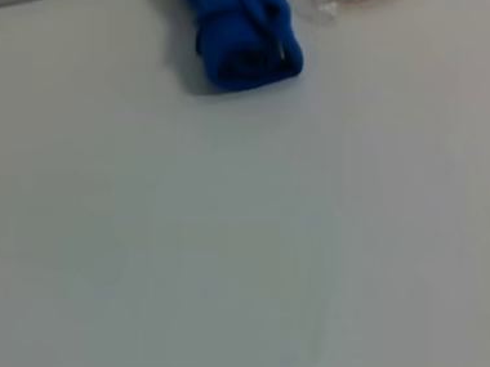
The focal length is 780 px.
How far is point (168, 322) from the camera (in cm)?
34.5
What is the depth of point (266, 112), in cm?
42.4
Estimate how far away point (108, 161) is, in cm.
40.8
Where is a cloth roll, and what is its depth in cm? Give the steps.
Location: (237, 28)
Edges: (197, 34), (288, 7)
Apparent size = √((288 − 197)² + (34 − 7)²) = 95 px
Actual size ≈ 5.1 cm
Depth = focal length × actual size / apparent size = 780 × 5.1 / 95 = 41.9 cm
